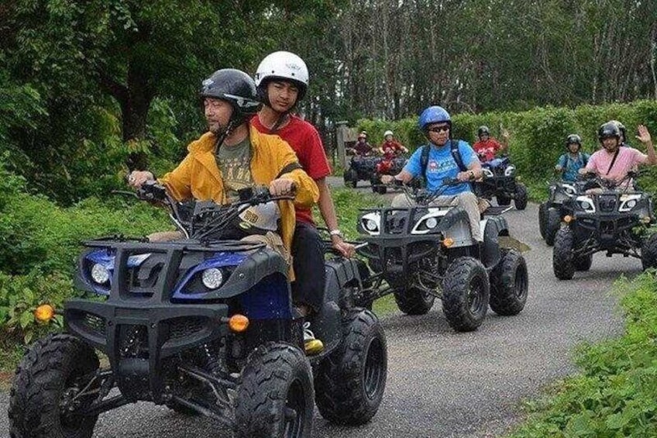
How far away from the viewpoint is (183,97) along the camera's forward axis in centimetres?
2030

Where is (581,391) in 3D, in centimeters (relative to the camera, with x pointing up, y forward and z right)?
(-96, 638, 142)

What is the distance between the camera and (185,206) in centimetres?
596

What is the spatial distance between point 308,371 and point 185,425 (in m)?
1.46

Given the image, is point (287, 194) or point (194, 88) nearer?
point (287, 194)

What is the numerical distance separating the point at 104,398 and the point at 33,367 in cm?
42

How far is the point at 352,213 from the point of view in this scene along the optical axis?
74.0 ft

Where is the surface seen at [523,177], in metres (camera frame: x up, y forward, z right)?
(1.23, 33.41, 5.72)

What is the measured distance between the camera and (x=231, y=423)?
17.1 ft

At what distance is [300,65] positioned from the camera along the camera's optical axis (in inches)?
261

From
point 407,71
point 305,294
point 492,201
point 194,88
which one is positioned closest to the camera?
point 305,294

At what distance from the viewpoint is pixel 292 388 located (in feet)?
18.1

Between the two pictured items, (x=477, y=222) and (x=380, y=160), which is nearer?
(x=477, y=222)

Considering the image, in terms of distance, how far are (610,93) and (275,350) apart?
201 feet

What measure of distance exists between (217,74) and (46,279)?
15.8ft

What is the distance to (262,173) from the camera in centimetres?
610

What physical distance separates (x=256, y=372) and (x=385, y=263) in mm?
5410

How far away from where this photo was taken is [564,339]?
9.65m

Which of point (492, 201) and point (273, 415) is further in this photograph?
point (492, 201)

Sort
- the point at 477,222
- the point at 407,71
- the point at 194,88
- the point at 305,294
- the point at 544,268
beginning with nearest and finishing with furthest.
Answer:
the point at 305,294, the point at 477,222, the point at 544,268, the point at 194,88, the point at 407,71

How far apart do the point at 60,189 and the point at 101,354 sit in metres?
8.78

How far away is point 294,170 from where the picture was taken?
608cm

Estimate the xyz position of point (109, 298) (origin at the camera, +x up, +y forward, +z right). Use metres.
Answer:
(-0.36, 5.25, -1.01)
